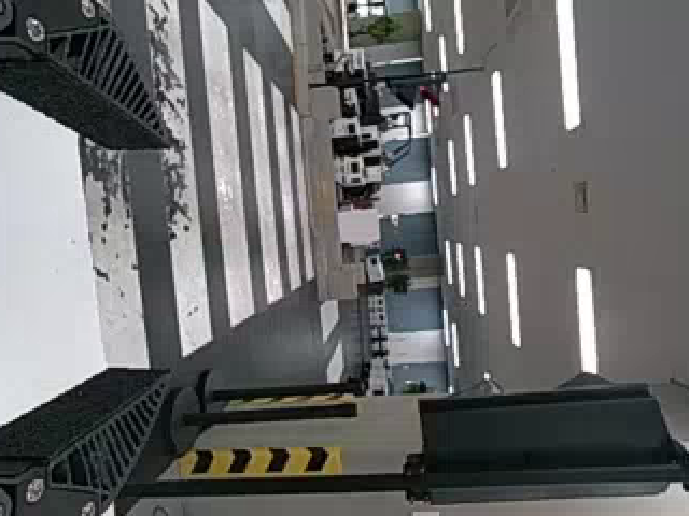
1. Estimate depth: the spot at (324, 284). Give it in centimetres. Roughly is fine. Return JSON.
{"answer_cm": 669}
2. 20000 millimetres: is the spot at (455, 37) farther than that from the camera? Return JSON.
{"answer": false}
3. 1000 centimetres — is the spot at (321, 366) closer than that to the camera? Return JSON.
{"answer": true}
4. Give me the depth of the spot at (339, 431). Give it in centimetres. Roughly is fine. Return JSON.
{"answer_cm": 248}
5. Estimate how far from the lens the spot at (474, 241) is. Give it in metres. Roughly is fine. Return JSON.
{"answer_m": 8.80}
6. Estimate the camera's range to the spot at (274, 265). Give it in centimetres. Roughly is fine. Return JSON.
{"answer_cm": 441}
